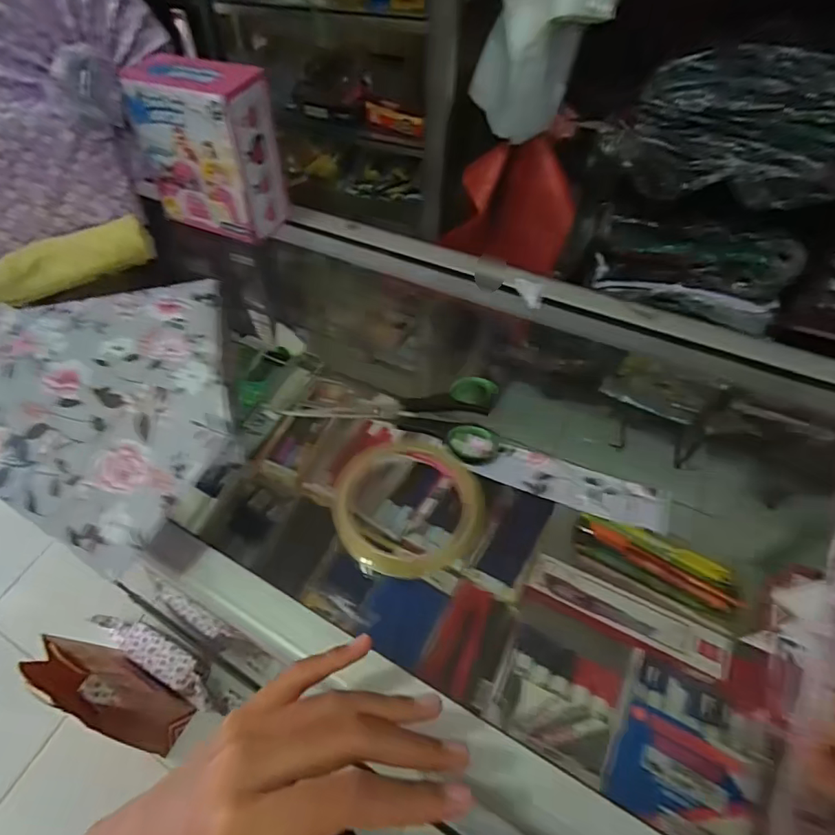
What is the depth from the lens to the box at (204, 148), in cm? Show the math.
Edge pixels: (204, 59), (204, 231)
True size parallel to the image plane ≈ 17.0 cm
Size in pixels = 231 - 59 = 172 px
Focal length ≈ 520 px
Distance from the camera = focal length · true size / size in pixels = 520 · 17.0 / 172 = 51.4 cm
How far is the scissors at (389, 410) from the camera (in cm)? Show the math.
Edge pixels: (287, 407), (494, 407)
True size parallel to the image plane ≈ 15.6 cm
Size in pixels = 494 - 287 = 207 px
Distance from the camera = focal length · true size / size in pixels = 520 · 15.6 / 207 = 39.2 cm
